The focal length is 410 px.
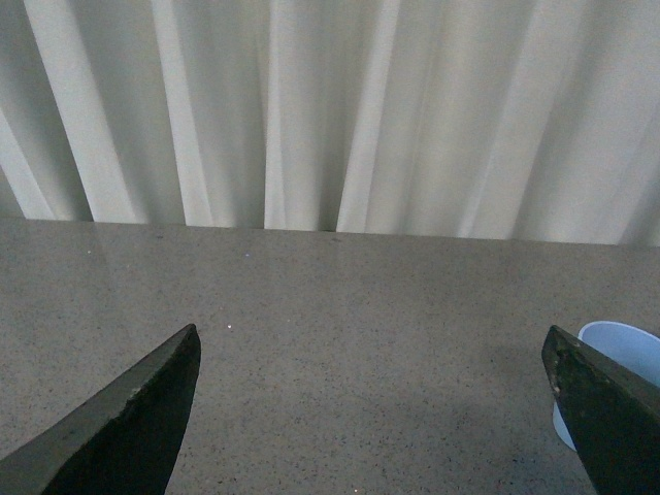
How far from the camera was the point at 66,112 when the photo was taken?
567 mm

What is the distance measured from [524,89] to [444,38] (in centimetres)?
12.4

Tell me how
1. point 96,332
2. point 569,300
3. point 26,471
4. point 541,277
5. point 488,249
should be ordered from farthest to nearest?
1. point 488,249
2. point 541,277
3. point 569,300
4. point 96,332
5. point 26,471

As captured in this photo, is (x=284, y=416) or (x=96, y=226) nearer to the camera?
(x=284, y=416)

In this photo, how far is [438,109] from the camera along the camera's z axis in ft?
1.876

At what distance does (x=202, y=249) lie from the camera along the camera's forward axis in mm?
622

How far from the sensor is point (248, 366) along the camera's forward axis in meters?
0.428

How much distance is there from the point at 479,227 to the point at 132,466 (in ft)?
2.186

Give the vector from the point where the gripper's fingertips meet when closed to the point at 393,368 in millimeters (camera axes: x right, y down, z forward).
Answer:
(58, 100, 333)

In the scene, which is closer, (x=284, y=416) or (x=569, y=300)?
(x=284, y=416)

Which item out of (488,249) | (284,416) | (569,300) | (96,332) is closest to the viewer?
(284,416)

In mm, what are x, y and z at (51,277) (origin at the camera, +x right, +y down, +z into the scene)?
(-375, 33, 549)

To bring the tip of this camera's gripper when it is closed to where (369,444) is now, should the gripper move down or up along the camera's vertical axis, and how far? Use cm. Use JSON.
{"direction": "down", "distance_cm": 14.6}

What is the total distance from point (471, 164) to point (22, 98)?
25.57 inches

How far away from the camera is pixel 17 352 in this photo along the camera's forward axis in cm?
43.5

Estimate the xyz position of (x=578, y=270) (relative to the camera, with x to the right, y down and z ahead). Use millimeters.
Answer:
(370, 26, 609)

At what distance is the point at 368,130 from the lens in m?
0.566

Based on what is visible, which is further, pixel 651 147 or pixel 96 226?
pixel 96 226

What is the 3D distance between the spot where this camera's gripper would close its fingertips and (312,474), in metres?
0.282

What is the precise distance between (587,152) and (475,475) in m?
0.487

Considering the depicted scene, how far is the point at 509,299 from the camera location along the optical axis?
0.544 metres

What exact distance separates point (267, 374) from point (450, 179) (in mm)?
406

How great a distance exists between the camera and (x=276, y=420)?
0.376 meters

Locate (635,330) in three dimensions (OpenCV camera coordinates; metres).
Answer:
(0.260, 0.065, 0.346)

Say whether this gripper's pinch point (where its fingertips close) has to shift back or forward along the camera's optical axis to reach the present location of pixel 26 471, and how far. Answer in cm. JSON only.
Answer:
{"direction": "back", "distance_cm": 4.4}

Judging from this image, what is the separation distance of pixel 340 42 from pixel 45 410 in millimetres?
528

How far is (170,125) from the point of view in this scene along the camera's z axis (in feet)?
1.971
